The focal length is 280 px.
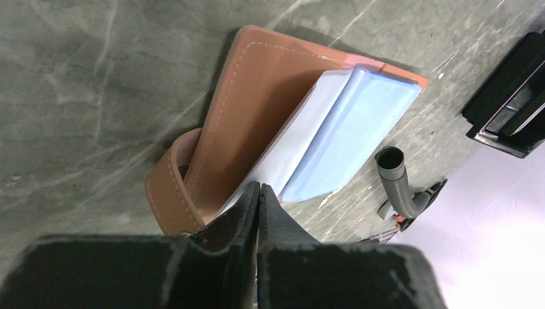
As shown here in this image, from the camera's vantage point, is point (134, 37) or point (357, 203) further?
point (357, 203)

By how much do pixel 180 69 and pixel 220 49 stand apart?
0.048ft

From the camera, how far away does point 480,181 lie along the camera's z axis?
2.331 feet

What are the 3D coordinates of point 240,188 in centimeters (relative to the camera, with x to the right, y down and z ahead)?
(-1.6, 1.6, 14.1)

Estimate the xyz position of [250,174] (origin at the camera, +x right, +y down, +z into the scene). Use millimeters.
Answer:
(-10, 9, 141)

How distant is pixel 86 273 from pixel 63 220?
0.093m

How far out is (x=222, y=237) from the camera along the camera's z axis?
0.078 meters

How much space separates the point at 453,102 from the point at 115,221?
0.322 meters

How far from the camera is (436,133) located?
1.088 ft

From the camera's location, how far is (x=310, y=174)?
0.175 meters

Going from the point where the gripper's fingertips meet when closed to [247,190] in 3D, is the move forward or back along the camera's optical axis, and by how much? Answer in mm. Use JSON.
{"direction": "back", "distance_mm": 19}

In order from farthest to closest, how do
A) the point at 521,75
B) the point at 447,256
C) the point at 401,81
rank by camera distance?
the point at 447,256
the point at 521,75
the point at 401,81

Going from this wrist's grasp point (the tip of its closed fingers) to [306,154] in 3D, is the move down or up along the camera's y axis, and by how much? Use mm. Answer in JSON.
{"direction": "up", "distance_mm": 19}

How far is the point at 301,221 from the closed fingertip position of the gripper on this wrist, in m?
0.124

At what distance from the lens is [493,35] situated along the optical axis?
0.229 m

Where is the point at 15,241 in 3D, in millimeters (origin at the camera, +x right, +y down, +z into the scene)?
(-91, 30, 98)

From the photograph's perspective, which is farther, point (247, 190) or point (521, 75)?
point (521, 75)

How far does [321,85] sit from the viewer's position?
0.422 ft

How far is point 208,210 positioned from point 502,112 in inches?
12.62

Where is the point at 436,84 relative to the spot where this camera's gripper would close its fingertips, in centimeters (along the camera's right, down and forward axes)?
(14.2, -7.7, 7.8)

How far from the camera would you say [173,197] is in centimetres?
10.3

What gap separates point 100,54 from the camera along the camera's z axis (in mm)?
74

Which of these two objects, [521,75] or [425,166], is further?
[425,166]

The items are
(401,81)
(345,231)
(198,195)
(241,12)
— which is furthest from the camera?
(345,231)

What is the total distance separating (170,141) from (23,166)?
44mm

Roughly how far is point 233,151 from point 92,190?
0.057 metres

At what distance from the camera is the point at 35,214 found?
9.5 centimetres
